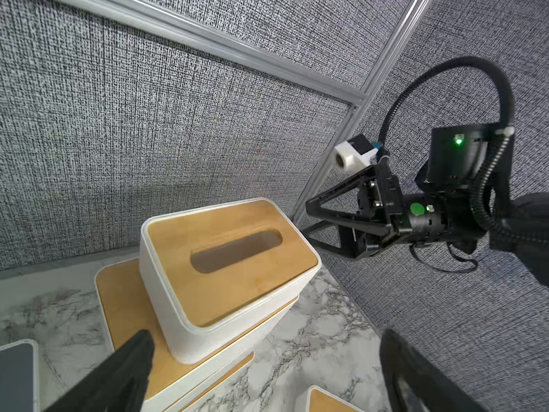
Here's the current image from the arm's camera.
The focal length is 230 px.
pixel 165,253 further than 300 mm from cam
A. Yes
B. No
B
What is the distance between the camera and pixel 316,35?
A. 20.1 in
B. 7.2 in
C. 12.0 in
A
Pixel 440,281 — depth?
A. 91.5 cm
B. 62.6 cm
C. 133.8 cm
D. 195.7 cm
B
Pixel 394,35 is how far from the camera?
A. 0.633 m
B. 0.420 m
A
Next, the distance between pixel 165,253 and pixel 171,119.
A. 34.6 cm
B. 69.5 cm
A
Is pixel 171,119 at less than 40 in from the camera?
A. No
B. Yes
B
